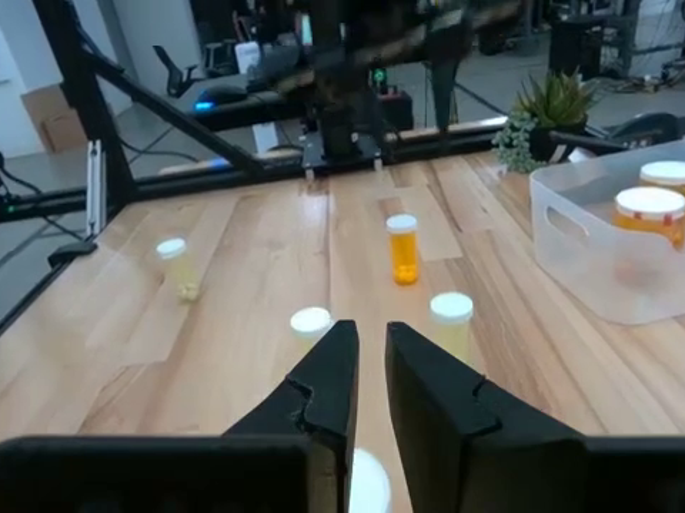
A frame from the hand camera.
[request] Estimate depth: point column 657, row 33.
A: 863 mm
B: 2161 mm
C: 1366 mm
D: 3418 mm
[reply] D
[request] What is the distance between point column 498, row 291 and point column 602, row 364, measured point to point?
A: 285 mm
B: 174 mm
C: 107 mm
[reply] C
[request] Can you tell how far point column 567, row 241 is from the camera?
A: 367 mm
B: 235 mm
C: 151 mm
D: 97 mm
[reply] A
